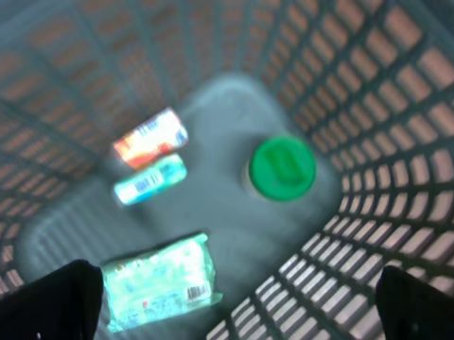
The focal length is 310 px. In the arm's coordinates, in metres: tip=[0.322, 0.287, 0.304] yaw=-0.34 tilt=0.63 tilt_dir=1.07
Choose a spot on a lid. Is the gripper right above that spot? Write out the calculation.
Lid: at (284, 163)
Going straight down, the gripper lands at: (206, 236)
Offset right in the picture ≈ 0.073 m
Offset up in the picture ≈ 0.076 m
Picture right, in the arm's axes = (cos(yaw), sin(yaw)) = (cos(-0.34), sin(-0.34)) = (0.943, -0.333)
Picture up, in the arm's axes = (-sin(yaw), cos(yaw)) = (0.333, 0.943)
Move = offset right × picture right + offset up × picture up = 0.073 × (0.943, -0.333) + 0.076 × (0.333, 0.943) = (0.094, 0.047) m
Target = tip + move = (0.322, 0.287) + (0.094, 0.047) = (0.416, 0.334) m
Distance to move = √(0.094² + 0.047²) = 0.105 m
Lined up (within 0.02 m)? 0.105 ≥ 0.02, so no
